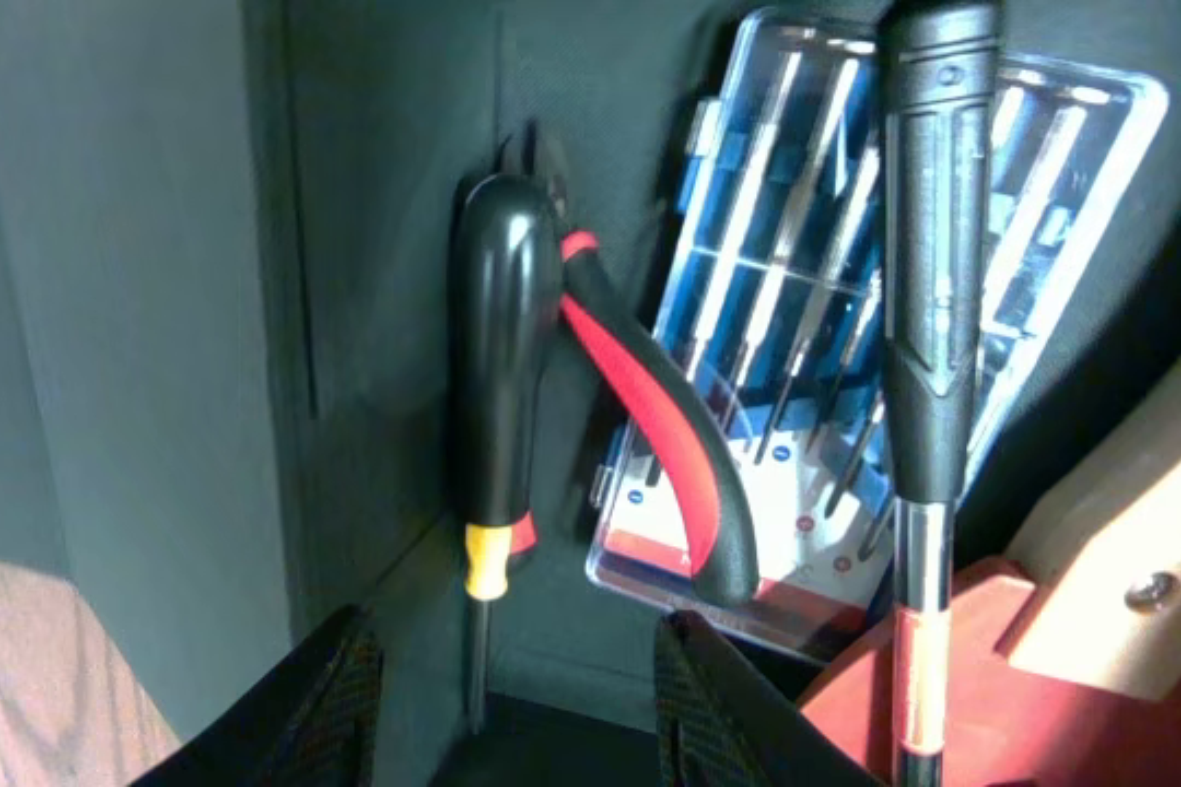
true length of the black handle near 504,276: 7.8 cm
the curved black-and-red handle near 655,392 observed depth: 13.8 cm
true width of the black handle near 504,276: 2.0 cm
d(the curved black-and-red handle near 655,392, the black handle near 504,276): 3.8 cm
